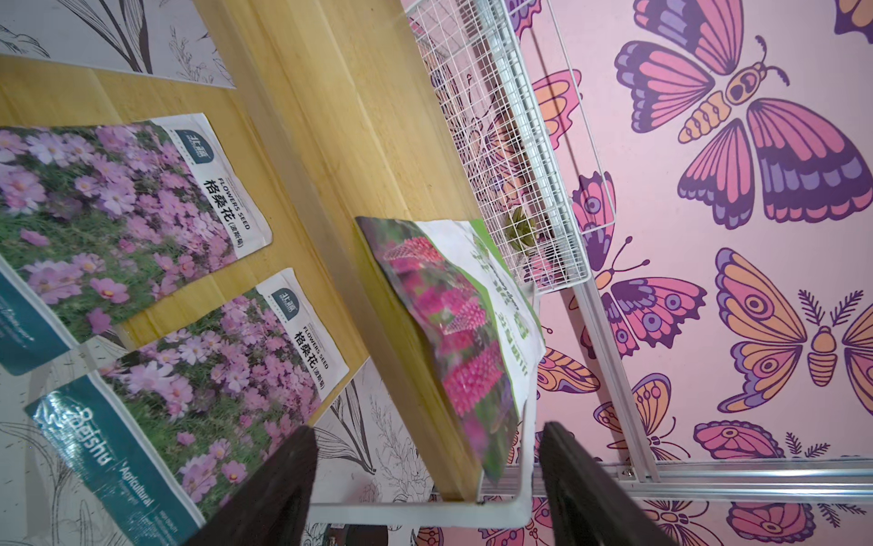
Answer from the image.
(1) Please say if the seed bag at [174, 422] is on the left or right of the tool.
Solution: Left.
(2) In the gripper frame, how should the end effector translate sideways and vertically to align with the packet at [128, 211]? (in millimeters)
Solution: Left 191 millimeters; up 32 millimeters.
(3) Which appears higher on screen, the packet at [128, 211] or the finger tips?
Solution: The packet at [128, 211].
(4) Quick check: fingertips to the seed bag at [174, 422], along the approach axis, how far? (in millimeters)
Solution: 59 millimeters.
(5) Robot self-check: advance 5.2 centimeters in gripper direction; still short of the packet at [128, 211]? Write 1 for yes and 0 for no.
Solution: 1
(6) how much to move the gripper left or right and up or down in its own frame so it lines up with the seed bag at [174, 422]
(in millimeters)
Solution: Left 150 millimeters; down 67 millimeters.
